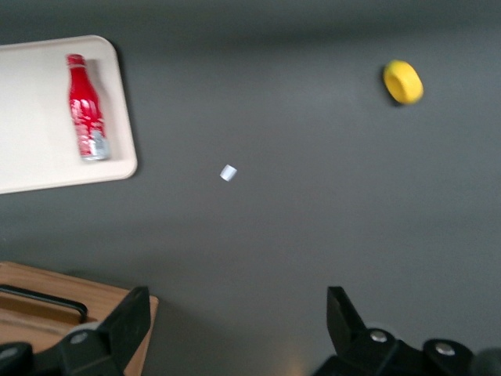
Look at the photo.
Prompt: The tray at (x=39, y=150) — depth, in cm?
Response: 59.6 centimetres

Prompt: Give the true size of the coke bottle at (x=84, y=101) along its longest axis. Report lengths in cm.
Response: 19.2 centimetres

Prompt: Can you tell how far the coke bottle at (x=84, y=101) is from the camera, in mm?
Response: 547 millimetres

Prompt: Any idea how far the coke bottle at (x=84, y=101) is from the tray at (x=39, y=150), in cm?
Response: 15.2 centimetres

